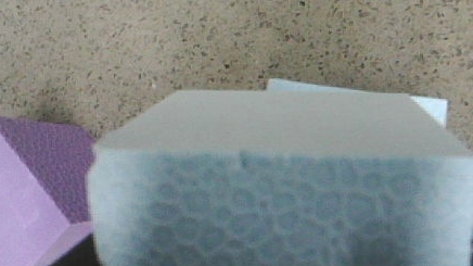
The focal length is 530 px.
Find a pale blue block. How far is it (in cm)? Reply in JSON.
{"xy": [283, 233], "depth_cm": 7.9}
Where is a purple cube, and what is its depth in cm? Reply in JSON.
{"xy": [11, 189], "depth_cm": 20.5}
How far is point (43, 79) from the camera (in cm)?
28.2
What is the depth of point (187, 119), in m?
0.10
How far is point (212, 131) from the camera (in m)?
0.09
